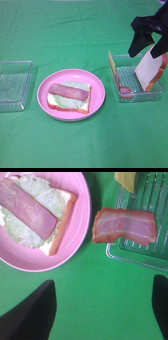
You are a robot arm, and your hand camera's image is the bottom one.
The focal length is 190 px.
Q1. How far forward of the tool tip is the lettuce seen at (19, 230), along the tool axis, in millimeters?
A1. Approx. 206 millimeters.

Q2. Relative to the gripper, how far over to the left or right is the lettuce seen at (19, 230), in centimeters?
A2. Left by 12.8 centimeters.

